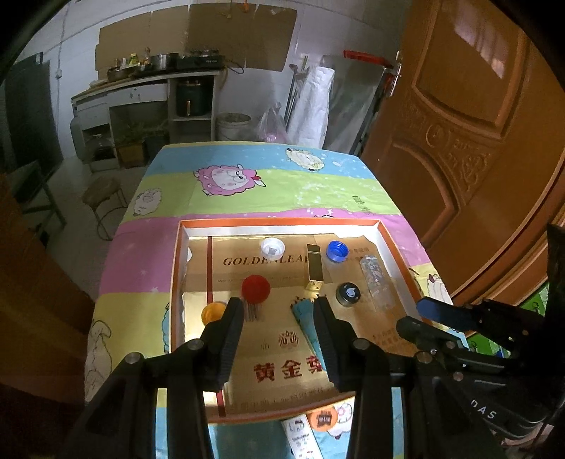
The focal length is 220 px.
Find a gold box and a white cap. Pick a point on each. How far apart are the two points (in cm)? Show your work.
Gold box: pixel (314, 262), depth ≈ 25.9 cm
White cap: pixel (272, 246), depth ≈ 27.6 cm
Difference across the image ≈ 5.5 cm
Depth difference = 27.6 - 25.9 = 1.7 cm
Distance = √(difference across the image² + depth difference²) = √(5.5² + 1.7²) = 5.8 cm
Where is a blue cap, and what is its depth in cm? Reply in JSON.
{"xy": [337, 250], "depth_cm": 29.0}
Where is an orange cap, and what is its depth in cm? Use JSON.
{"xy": [212, 314], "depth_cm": 19.9}
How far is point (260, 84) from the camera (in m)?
1.481
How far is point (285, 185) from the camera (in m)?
0.391
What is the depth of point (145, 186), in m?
0.335
